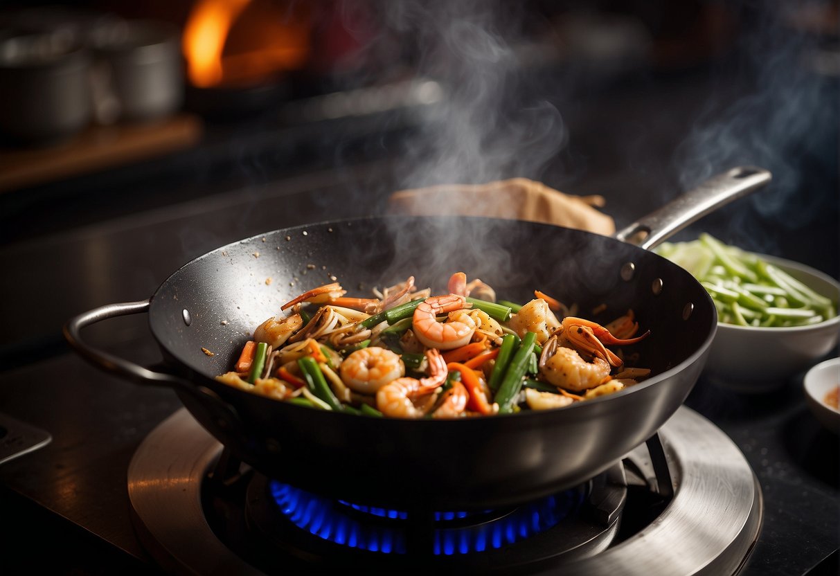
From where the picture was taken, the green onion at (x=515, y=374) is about 67.8 cm away.
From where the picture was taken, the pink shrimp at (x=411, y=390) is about 65.2 cm away.
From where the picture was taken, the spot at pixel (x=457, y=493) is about 59.9 cm away.
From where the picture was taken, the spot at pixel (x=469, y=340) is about 70.7 cm away.
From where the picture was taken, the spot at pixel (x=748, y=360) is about 81.4 cm away.
